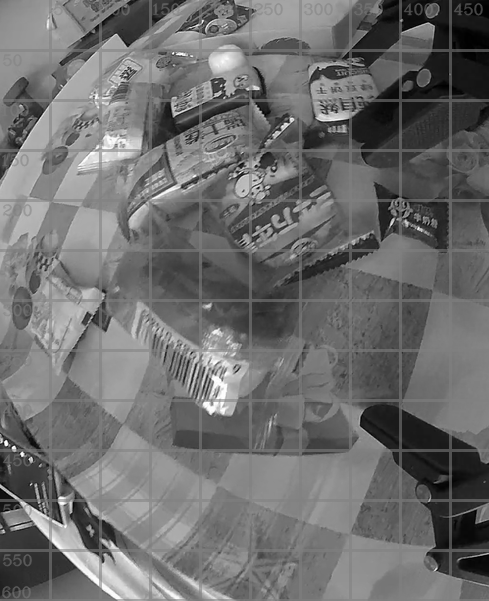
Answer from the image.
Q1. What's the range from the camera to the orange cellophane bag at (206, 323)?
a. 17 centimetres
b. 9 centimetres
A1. b

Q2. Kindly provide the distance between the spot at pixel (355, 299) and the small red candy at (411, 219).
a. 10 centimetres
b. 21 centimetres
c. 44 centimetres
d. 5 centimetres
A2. d

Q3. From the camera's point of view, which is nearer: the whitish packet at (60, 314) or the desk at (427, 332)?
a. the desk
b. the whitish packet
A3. a

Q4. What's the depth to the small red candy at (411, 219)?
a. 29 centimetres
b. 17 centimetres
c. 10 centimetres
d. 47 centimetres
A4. c

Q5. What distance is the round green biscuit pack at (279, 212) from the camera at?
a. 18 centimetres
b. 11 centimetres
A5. b

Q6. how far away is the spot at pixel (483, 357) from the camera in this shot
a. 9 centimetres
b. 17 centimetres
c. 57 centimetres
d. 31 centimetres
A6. a

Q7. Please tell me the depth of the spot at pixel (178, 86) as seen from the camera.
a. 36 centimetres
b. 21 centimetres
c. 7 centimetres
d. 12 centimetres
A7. b

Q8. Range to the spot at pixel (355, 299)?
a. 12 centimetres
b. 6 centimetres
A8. a

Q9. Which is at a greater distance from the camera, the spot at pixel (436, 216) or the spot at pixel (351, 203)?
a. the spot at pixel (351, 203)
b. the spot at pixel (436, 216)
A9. a

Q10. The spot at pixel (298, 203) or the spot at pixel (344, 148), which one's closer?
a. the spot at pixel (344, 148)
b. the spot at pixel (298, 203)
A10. b

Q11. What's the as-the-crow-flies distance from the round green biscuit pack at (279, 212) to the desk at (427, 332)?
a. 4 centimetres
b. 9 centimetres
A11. b

